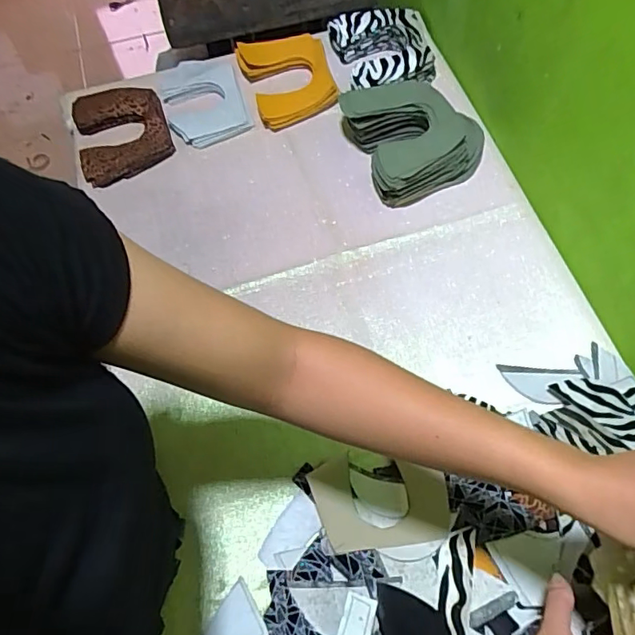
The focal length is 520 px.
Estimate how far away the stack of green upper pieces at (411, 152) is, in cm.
73.9
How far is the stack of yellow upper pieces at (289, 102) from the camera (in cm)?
81.7
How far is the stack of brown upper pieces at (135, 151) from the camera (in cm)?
78.7
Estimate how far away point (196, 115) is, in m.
0.801
